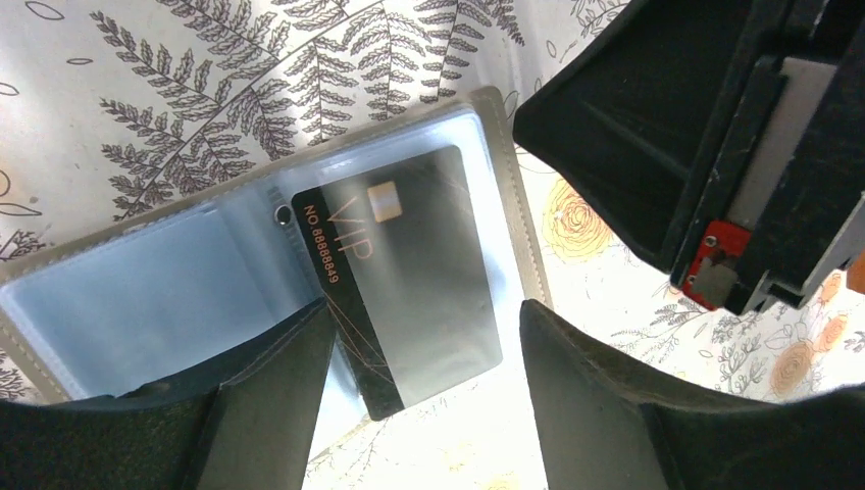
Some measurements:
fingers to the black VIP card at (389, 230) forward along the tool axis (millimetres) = 13
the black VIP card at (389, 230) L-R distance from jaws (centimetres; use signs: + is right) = -1.2
